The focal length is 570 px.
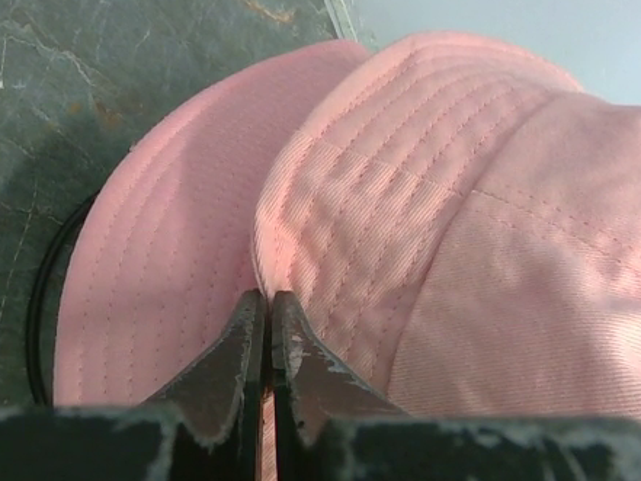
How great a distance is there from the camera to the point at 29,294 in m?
0.219

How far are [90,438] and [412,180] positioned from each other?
12.6 centimetres

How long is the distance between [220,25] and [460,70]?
212mm

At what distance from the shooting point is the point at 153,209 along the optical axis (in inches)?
6.30

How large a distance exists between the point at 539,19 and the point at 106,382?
0.455m

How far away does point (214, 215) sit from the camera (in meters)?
0.161

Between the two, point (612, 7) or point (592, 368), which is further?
point (612, 7)

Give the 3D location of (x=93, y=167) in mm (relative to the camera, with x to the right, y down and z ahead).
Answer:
(-103, -33, 250)

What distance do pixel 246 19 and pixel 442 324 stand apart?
0.296 metres

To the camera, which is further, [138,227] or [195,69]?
[195,69]

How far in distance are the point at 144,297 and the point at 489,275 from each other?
0.090m

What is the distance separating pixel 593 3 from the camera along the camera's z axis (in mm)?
450

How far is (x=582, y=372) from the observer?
12.4 cm

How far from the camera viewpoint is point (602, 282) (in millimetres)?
132

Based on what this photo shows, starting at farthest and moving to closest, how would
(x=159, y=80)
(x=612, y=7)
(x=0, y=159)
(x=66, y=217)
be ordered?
(x=612, y=7), (x=159, y=80), (x=66, y=217), (x=0, y=159)

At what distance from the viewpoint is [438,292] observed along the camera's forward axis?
13.9 centimetres

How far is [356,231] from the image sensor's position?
0.145 metres

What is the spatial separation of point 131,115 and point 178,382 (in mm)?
215

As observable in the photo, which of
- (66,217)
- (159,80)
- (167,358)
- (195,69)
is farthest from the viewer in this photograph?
(195,69)

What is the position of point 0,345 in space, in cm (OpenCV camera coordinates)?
(-12.2, 4.0, 20.7)

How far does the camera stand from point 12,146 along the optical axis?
0.699 feet

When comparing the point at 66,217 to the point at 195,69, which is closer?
the point at 66,217

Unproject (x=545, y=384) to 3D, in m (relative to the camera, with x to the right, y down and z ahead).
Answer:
(0.048, 0.031, 0.126)
